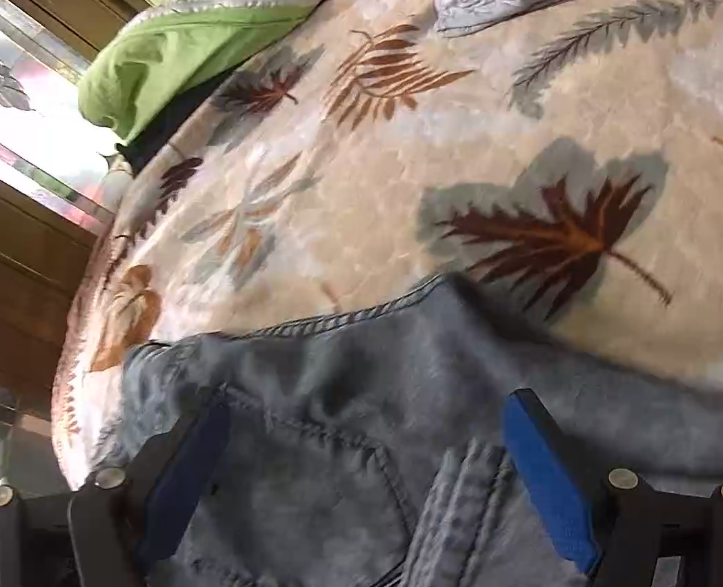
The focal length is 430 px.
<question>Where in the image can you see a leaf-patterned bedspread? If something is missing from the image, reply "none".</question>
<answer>(492, 135)</answer>
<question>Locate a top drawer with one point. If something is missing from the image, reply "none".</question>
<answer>none</answer>
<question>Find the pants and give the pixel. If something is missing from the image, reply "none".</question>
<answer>(285, 479)</answer>
